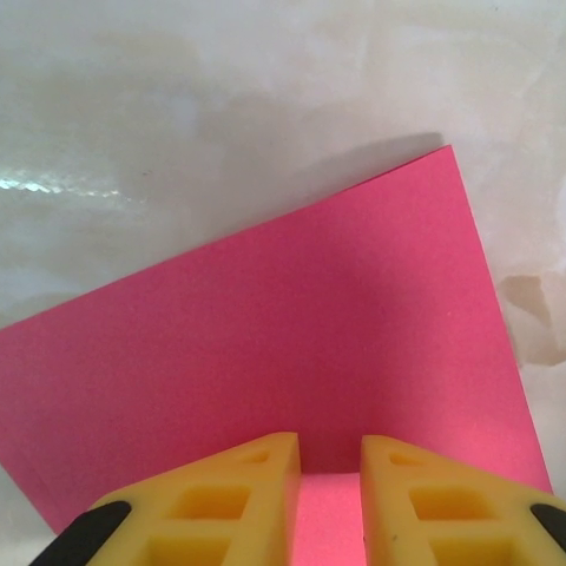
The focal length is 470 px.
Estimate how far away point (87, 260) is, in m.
0.08
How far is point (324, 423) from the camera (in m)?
0.09
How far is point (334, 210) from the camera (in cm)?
8.5
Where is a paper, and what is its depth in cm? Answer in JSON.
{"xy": [342, 321], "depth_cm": 9.0}
